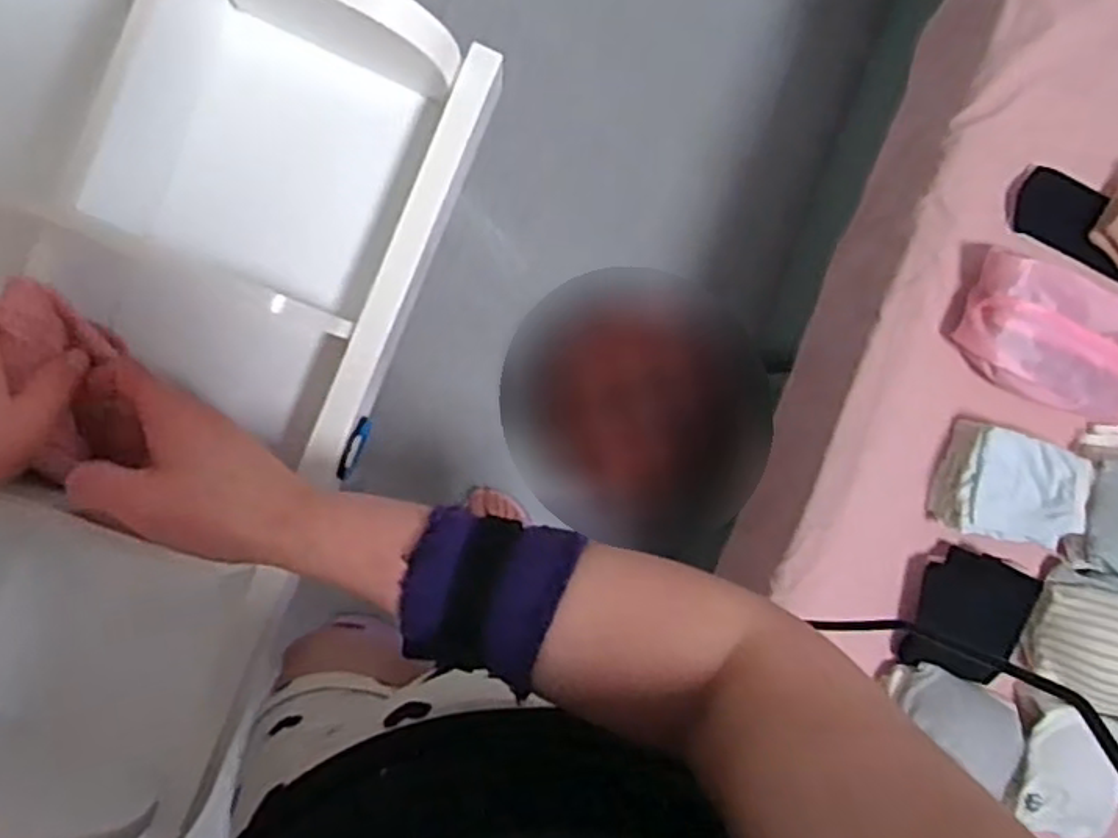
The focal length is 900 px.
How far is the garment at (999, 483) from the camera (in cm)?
88.4
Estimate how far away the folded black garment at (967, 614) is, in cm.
90.4
